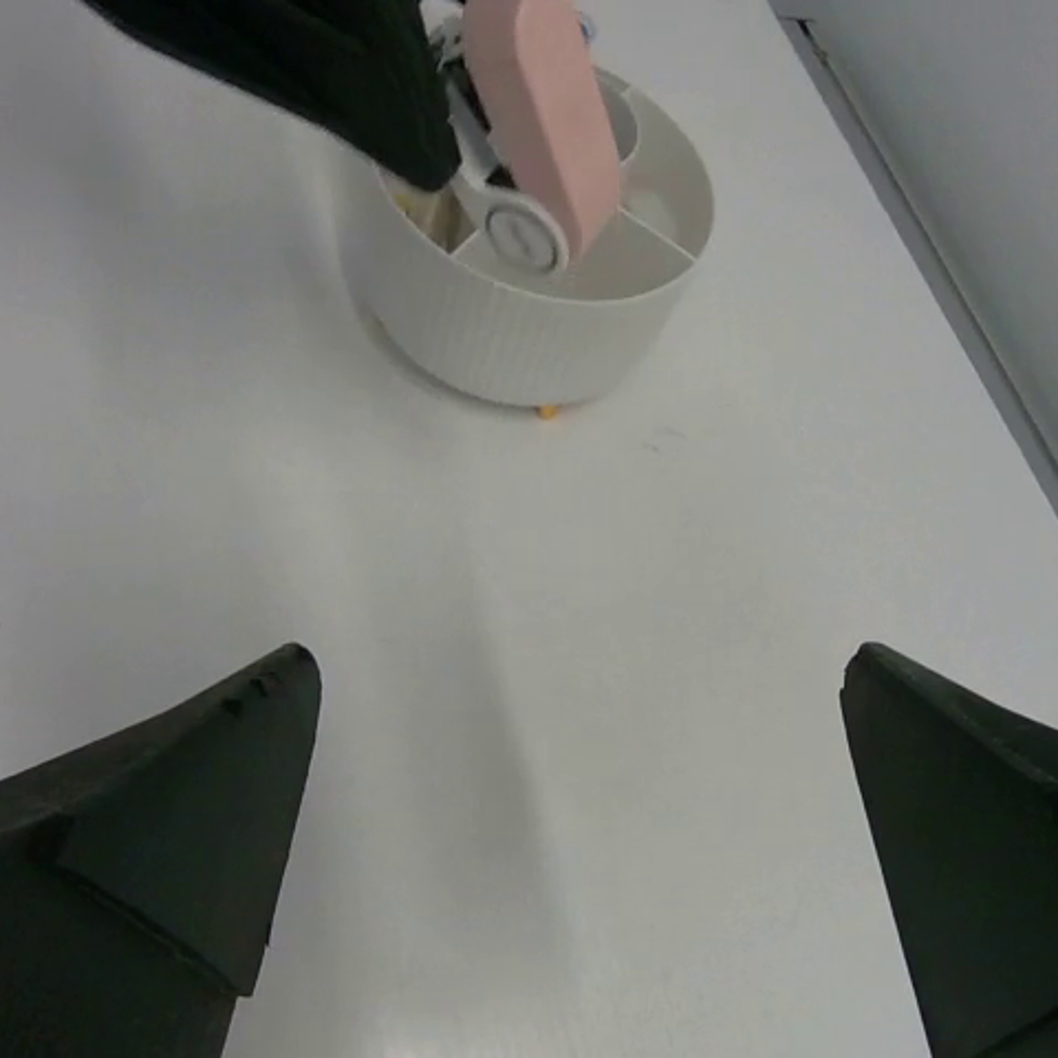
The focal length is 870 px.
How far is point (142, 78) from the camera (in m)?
0.430
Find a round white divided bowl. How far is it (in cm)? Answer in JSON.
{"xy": [510, 336], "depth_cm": 34.6}
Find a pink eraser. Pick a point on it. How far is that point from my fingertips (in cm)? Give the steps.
Where the fingertips would meet: at (581, 671), depth ≈ 14.9 cm
Pink eraser: at (525, 49), depth ≈ 17.3 cm
Ahead = object depth − fingertip depth = 17.3 − 14.9 = 2.4 cm
Right of the fingertips ≈ -1.2 cm
Down from the fingertips ≈ -12.1 cm
Distance = √(ahead² + right² + down²) = √(2.4² + (-1.2)² + (-12.1)²) = 12.4 cm
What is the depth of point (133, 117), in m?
0.419
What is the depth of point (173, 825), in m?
0.097
